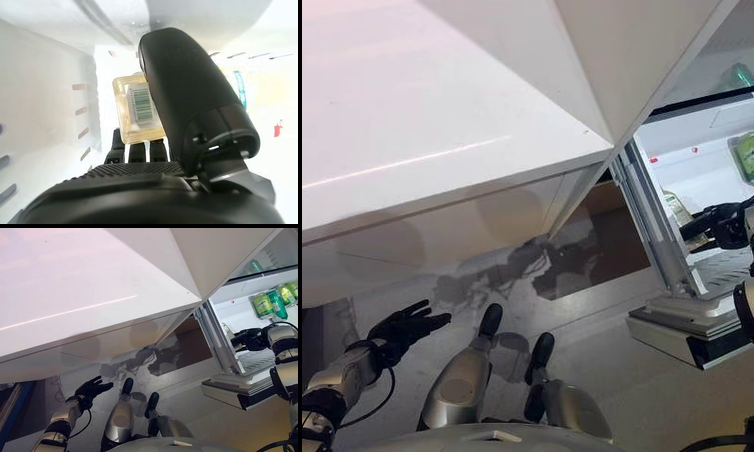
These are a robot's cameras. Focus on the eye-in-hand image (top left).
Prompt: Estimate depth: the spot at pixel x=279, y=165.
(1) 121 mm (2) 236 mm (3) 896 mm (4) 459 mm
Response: 2

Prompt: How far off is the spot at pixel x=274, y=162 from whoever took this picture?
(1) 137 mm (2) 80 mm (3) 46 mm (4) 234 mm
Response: 4

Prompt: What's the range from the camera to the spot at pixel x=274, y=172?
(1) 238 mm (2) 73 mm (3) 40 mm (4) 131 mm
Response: 1

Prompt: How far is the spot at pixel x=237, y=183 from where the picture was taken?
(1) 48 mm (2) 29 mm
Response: 1

